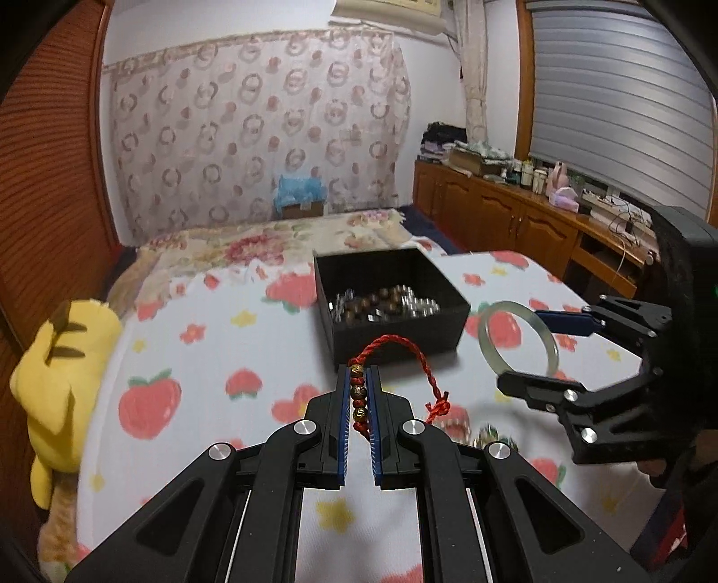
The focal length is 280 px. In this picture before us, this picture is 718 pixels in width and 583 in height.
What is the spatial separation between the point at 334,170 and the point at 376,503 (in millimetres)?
2135

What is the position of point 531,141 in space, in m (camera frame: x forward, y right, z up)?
(1.420, 1.230, 1.171)

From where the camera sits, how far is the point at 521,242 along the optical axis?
4.280 ft

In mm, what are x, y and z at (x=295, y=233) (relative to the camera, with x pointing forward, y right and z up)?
(1214, -288, 327)

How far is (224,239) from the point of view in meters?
1.171

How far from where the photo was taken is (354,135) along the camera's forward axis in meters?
1.796

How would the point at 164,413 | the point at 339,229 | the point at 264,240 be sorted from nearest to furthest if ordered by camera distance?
the point at 164,413
the point at 264,240
the point at 339,229

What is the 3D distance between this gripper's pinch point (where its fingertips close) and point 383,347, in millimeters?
109

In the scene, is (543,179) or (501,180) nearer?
(543,179)

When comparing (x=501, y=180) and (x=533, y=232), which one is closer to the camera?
(x=533, y=232)

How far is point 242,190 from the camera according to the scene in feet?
5.819

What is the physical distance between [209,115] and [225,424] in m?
2.034

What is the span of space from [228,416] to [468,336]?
25.4cm

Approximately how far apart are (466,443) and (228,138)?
6.854 ft

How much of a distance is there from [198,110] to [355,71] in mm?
1154

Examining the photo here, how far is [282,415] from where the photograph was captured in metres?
0.207

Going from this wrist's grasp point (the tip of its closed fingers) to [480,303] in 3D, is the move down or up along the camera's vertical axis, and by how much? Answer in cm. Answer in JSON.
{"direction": "up", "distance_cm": 3.7}

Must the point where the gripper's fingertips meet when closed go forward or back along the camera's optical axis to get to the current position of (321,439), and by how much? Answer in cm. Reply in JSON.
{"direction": "back", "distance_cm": 5.4}

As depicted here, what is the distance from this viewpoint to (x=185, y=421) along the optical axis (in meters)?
0.190

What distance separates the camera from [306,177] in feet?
6.244

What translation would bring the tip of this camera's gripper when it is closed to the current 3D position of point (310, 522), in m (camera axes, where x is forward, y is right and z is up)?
(0.007, -0.031, -0.107)

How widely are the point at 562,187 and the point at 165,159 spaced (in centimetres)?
249.0

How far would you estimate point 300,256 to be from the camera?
104.9cm

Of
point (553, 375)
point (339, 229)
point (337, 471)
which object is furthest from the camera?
point (339, 229)

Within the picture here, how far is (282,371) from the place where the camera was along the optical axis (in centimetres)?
24.4

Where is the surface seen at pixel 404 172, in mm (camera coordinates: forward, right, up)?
(2114, 385, 1119)
